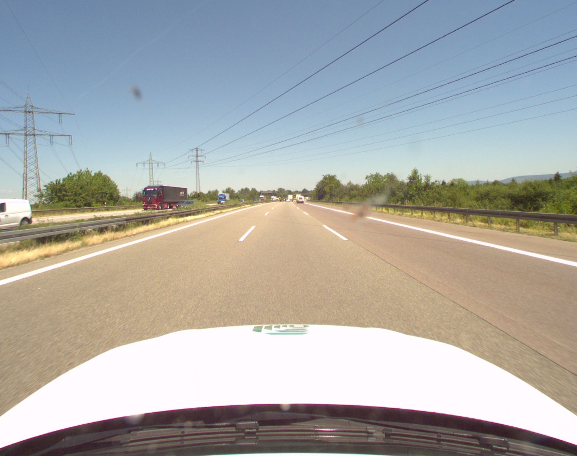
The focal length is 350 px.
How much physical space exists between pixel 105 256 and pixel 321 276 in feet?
20.3

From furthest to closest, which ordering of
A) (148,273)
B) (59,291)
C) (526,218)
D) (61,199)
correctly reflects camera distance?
1. (61,199)
2. (526,218)
3. (148,273)
4. (59,291)

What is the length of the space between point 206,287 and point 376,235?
9050 mm

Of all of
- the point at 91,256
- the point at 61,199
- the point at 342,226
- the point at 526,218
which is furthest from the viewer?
the point at 61,199

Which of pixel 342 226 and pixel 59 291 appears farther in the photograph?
pixel 342 226

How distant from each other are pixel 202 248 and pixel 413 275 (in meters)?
6.38

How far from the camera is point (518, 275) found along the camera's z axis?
6.66 m

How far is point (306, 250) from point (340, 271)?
291 cm

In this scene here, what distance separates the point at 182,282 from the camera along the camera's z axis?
6280mm

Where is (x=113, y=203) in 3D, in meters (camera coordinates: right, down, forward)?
(-30.66, -4.34, 58.98)

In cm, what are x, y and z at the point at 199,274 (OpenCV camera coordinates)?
(-182, 90, 701)

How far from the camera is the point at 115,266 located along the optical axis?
7.88 metres

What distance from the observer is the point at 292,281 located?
6.36 metres

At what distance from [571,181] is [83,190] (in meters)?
56.0

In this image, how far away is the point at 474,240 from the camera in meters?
11.9

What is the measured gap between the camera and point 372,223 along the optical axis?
1933 centimetres

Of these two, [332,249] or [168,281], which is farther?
[332,249]

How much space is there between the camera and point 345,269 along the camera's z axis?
7419 millimetres

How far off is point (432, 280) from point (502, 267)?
2151 mm

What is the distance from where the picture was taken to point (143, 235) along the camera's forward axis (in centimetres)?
1480

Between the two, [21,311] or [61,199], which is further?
[61,199]

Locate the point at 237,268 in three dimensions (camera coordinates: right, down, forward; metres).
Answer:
(-1.13, 0.86, 7.53)

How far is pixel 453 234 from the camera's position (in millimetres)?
13602
